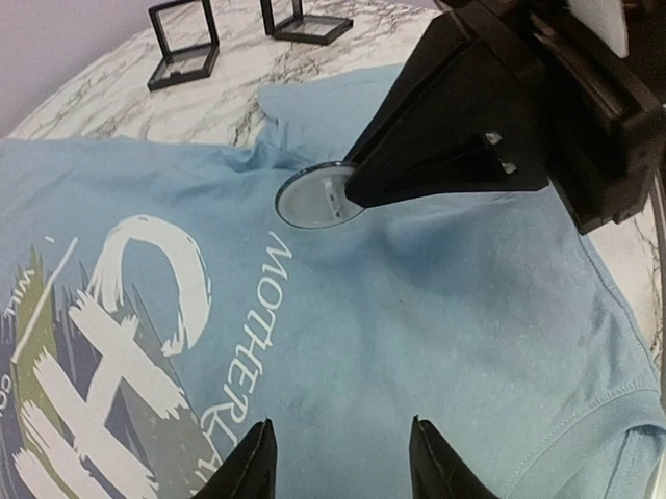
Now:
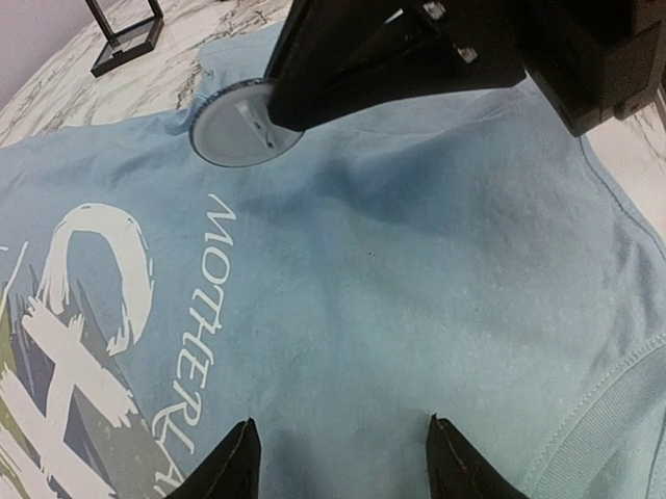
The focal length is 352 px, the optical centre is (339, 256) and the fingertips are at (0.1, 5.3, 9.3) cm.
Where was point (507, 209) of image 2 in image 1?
[509, 276]
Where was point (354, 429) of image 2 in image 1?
[375, 437]
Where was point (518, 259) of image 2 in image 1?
[513, 317]
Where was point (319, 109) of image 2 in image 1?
[387, 193]
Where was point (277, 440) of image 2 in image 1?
[310, 440]
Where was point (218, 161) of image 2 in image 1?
[294, 222]
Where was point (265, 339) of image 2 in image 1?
[309, 359]
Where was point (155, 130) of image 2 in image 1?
[214, 160]
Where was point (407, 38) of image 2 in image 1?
[457, 143]
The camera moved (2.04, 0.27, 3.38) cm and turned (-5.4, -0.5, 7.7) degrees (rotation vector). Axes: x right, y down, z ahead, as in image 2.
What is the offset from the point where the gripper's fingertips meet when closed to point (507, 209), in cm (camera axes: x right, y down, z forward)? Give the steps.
In image 1: (509, 276)
Lens distortion: too large to triangulate
Depth by eye ≈ 13.4 cm
Right of the camera ≈ 7.0 cm
Down from the camera ≈ -2.0 cm
From the fingertips = (right, down, depth) − fingertips = (7.0, -2.0, 13.4) − (0.1, 5.3, 9.3) = (6.9, -7.3, 4.1) cm
Between the fingers? no
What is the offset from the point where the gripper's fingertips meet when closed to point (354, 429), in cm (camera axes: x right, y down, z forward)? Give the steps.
In image 1: (375, 437)
Lens distortion: too large to triangulate
Depth by eye ≈ 10.6 cm
Right of the camera ≈ 0.5 cm
Down from the camera ≈ 5.7 cm
From the fingertips = (right, down, depth) − fingertips = (0.5, 5.7, 10.6) − (0.1, 5.3, 9.3) = (0.4, 0.4, 1.3) cm
Between the fingers? maybe
